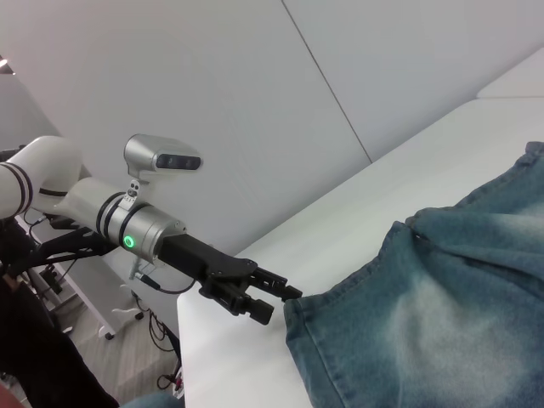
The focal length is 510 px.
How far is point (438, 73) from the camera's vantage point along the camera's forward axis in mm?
845

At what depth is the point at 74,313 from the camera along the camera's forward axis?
322.1 cm

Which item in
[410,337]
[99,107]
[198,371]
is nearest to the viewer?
[410,337]

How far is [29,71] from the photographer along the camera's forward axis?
2.326 ft

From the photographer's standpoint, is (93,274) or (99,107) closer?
(99,107)

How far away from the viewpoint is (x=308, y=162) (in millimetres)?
842

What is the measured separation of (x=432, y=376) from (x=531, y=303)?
0.271 ft

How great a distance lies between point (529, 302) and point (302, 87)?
53.2 centimetres

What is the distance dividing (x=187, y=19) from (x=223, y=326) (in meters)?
0.430

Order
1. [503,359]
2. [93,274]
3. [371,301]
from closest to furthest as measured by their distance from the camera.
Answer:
[503,359] → [371,301] → [93,274]

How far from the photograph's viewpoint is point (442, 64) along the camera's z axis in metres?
0.841

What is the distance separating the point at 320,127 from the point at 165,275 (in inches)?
13.84

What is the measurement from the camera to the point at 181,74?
29.71 inches

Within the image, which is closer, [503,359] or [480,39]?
[503,359]

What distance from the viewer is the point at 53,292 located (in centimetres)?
334.8

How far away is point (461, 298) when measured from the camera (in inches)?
15.77

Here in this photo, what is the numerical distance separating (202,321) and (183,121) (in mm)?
300

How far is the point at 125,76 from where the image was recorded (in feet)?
2.420

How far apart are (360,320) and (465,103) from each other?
54.8 cm

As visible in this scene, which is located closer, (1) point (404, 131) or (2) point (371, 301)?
(2) point (371, 301)

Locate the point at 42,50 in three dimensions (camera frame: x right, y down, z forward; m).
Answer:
(-0.318, -0.210, 0.704)

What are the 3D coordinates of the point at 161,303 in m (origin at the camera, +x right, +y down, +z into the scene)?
(-0.199, 0.169, 0.883)

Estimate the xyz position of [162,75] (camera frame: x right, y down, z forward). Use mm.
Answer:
(-166, -188, 749)
